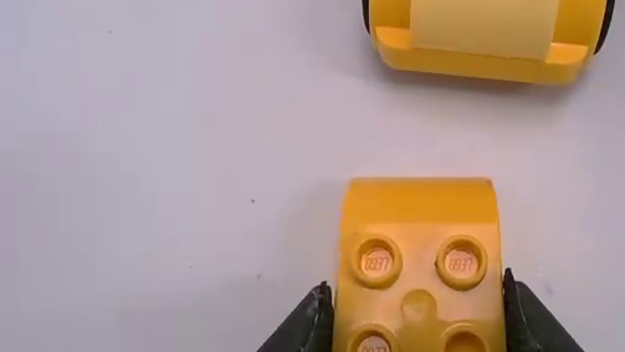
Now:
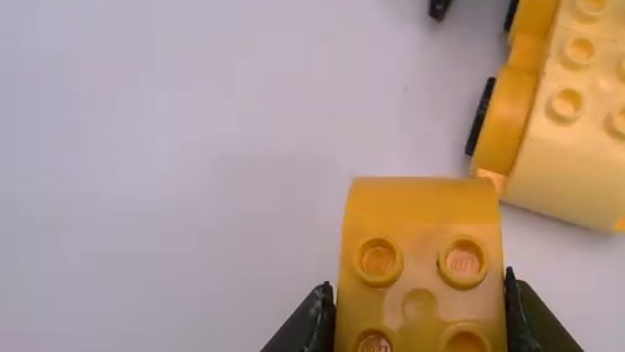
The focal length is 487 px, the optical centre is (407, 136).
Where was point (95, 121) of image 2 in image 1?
out of view
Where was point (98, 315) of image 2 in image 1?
out of view
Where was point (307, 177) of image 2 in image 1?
[187, 83]
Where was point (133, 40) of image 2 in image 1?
out of view
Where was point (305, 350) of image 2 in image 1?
on the gripper
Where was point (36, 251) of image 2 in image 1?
out of view
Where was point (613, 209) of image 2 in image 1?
[532, 23]
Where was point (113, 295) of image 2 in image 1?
out of view
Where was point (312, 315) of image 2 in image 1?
on the gripper
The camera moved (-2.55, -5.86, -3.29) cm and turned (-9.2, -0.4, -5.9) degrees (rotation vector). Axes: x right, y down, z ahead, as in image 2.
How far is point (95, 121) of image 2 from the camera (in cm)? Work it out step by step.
Same point in image 1: out of view, so can't triangulate
Depth ≈ 18.0 cm
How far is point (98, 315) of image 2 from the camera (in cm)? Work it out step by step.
Same point in image 1: out of view, so can't triangulate
Depth ≈ 15.9 cm
